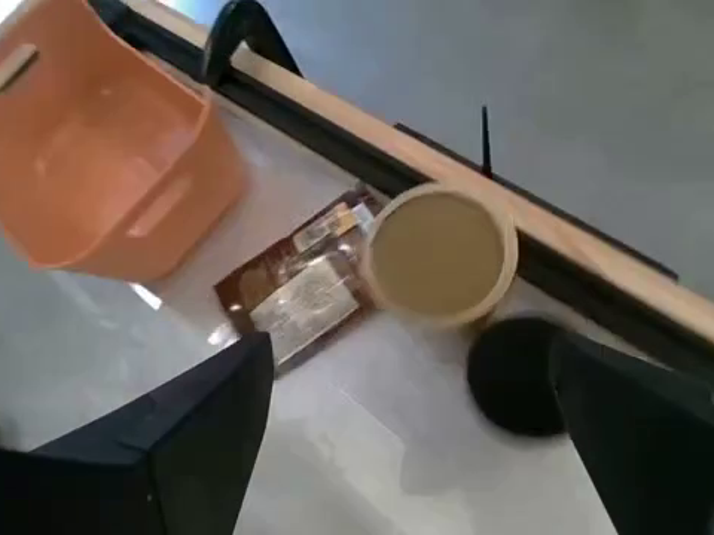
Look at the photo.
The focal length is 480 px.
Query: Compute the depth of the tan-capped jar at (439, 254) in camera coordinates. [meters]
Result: 0.187 m
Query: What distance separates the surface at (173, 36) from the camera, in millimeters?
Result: 402 mm
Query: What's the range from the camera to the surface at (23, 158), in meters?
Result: 0.387 m
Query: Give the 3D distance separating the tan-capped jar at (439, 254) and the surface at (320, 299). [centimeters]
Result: 12.9 cm
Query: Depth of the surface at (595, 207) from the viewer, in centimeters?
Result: 115.6 cm
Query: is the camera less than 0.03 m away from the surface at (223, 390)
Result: No
